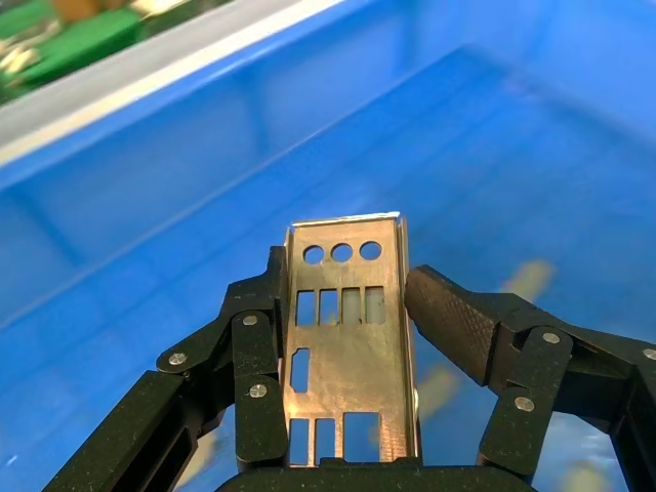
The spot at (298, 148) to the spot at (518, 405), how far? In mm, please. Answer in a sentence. The distance from the spot at (298, 148) to the spot at (518, 405) is 266 millimeters.
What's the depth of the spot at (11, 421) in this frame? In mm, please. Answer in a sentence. The spot at (11, 421) appears at a camera distance of 221 millimeters.
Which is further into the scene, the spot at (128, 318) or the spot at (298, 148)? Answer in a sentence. Of the spot at (128, 318) and the spot at (298, 148), the camera is farther from the spot at (298, 148).
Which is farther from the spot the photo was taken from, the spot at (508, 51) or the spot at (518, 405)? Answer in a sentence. As for the spot at (508, 51) and the spot at (518, 405), the farther away is the spot at (508, 51).
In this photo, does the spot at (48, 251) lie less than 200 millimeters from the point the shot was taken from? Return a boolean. false
